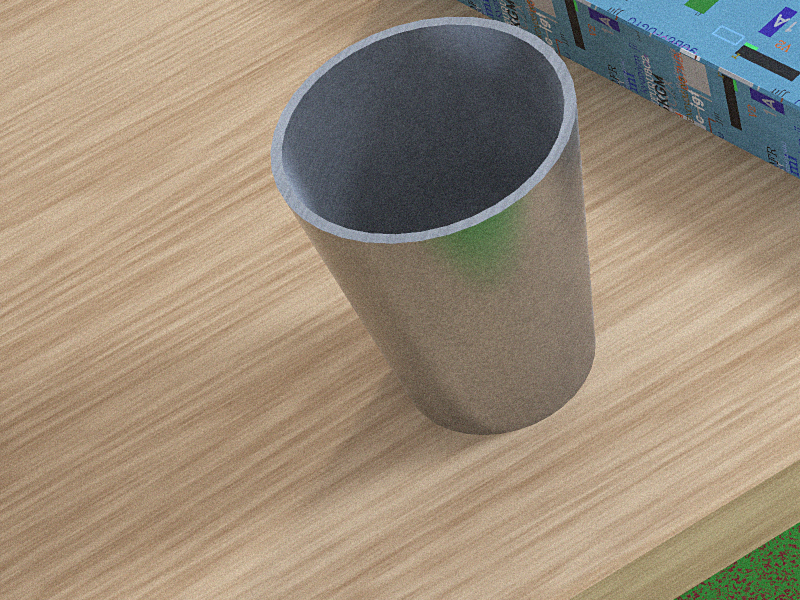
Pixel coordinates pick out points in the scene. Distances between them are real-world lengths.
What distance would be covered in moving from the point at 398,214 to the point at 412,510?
0.272 feet

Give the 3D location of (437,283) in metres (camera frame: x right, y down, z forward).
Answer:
(0.009, -0.004, 0.556)

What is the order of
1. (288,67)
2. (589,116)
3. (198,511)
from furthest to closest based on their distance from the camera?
1. (288,67)
2. (589,116)
3. (198,511)

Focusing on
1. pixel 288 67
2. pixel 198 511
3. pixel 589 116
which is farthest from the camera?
pixel 288 67

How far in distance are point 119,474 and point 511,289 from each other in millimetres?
142

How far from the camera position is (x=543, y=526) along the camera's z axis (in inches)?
23.36

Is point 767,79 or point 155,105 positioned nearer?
point 767,79

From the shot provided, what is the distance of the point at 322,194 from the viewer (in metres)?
0.595

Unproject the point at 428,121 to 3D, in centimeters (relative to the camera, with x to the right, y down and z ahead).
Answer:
(0.8, -4.9, 61.1)

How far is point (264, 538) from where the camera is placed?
2.012 ft

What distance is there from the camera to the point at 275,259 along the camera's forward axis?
68.2 centimetres

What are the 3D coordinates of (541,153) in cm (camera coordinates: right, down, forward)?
(3.8, -3.9, 60.3)

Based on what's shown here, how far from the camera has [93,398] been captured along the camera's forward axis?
0.663 meters

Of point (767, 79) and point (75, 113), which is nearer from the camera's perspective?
point (767, 79)

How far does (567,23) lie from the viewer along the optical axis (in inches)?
27.24

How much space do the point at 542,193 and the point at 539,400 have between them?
81mm

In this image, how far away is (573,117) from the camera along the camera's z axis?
555 mm

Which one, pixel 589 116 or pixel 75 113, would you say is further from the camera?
pixel 75 113

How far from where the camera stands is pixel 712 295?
63.1 centimetres

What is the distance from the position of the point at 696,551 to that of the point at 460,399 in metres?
0.075

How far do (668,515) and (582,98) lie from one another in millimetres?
162

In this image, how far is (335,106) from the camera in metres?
0.595
